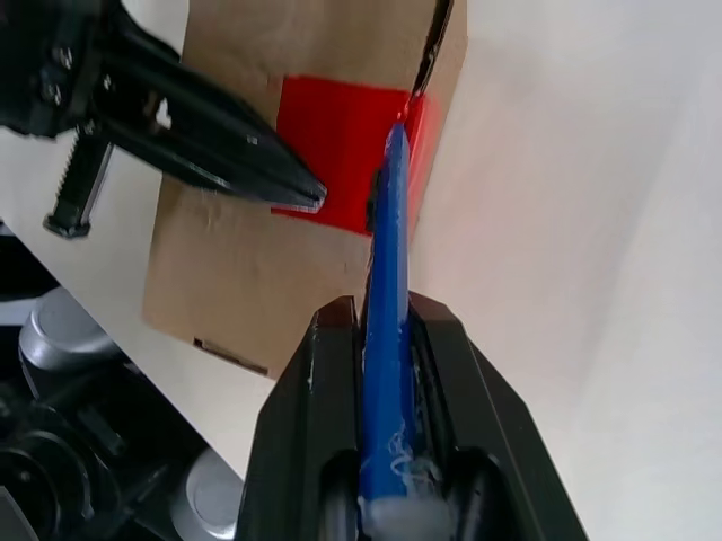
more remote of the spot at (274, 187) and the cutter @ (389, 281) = The spot at (274, 187)
